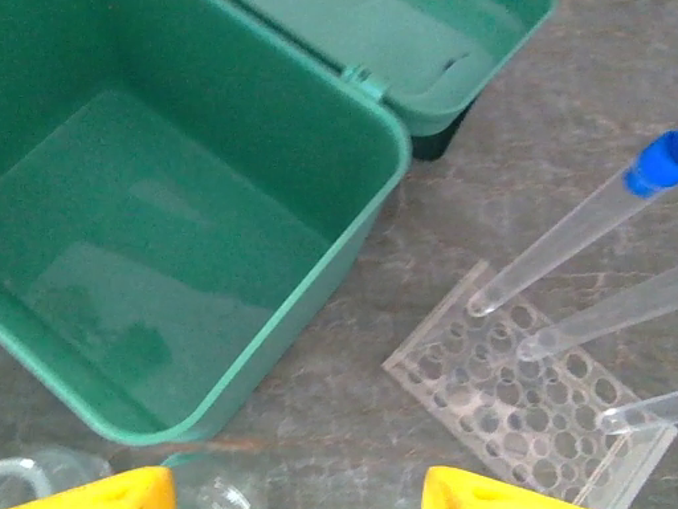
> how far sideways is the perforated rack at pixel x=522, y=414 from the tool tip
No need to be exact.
12 cm to the right or so.
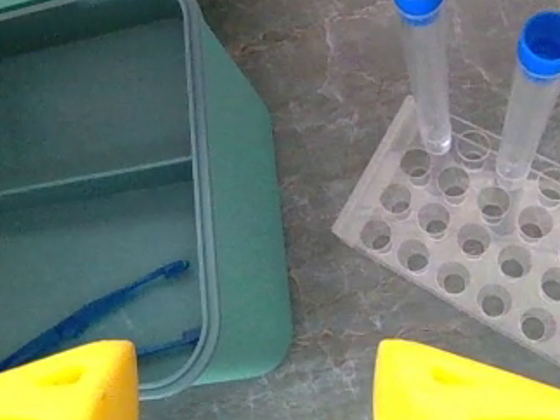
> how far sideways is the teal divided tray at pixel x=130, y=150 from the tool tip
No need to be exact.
5 cm to the left or so.
